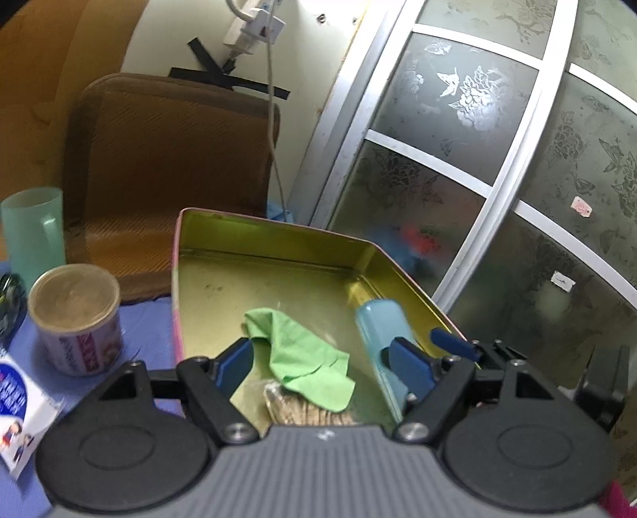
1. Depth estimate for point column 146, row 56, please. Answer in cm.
about 25.7 cm
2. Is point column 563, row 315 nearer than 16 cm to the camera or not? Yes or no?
no
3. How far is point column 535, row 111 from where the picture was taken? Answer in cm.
about 31.5 cm
